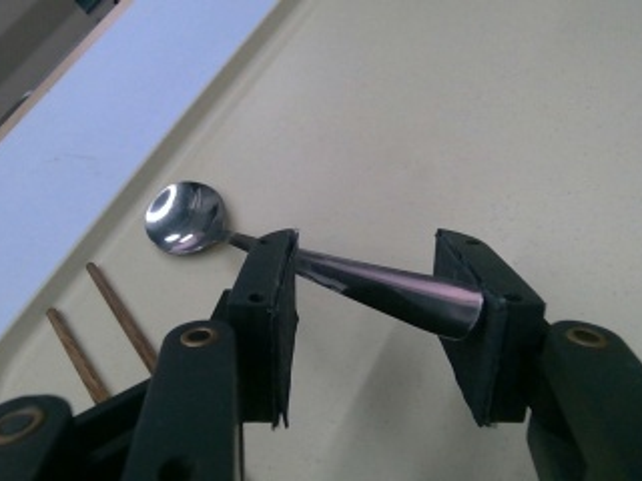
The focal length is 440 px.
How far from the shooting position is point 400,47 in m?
0.21

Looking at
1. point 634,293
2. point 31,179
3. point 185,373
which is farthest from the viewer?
point 31,179

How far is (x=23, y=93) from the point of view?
1.20 m

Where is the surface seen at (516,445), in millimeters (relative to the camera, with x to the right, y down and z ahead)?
(50, 53, 111)

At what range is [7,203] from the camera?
29.2 cm

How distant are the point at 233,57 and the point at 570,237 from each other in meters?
0.20

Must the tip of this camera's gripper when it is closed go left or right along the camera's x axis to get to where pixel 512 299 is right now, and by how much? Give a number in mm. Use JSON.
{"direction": "right", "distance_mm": 22}

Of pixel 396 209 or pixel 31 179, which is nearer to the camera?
pixel 396 209

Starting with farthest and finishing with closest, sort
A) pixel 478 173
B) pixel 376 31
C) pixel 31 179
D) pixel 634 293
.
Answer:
pixel 31 179, pixel 376 31, pixel 478 173, pixel 634 293

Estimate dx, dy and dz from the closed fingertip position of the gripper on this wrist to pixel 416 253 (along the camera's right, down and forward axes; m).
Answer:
(0.023, -0.002, 0.038)

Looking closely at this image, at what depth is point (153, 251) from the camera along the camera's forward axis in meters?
0.20

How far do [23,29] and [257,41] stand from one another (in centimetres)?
126.2

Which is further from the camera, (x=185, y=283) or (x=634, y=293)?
(x=185, y=283)

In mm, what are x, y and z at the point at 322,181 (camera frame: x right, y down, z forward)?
(0, -25, 184)

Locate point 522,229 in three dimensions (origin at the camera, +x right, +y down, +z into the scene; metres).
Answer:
(0.065, -0.004, 0.140)

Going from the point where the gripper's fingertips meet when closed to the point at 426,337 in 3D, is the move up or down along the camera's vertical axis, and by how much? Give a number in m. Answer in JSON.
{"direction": "down", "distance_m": 0.024}

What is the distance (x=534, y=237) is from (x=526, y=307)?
0.07 meters

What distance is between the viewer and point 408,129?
0.18 metres

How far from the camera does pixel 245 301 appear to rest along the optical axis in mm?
75

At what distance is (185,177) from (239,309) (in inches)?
6.49

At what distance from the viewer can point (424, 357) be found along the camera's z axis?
0.432 feet

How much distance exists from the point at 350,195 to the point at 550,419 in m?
0.12

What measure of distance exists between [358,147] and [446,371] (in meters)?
0.10

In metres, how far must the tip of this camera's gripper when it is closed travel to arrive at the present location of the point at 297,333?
0.05

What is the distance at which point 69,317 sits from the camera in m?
0.20

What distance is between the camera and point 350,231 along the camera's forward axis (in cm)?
16.6

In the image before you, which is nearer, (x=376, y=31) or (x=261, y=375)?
(x=261, y=375)
